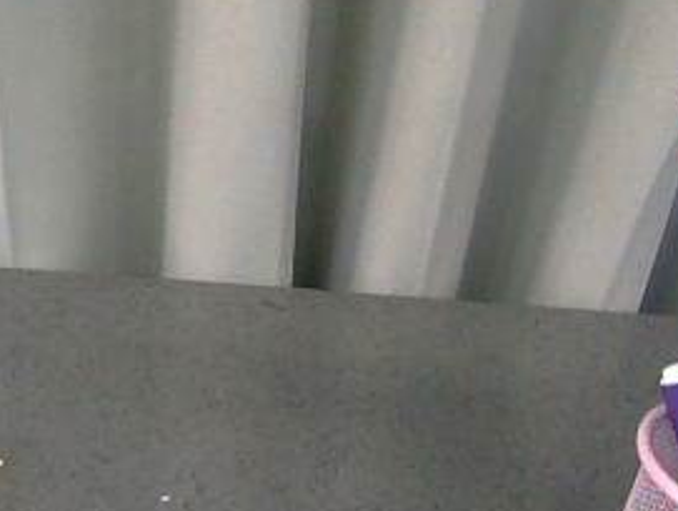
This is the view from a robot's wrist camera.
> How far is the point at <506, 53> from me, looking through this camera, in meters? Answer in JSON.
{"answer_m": 0.634}
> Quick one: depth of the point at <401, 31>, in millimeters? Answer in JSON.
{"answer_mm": 620}
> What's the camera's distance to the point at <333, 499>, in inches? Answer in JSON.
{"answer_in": 19.1}
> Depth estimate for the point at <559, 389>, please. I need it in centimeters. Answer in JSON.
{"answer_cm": 61.2}
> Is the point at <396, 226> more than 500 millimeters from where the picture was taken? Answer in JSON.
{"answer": true}
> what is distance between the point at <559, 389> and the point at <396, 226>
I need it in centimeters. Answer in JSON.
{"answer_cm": 14.7}
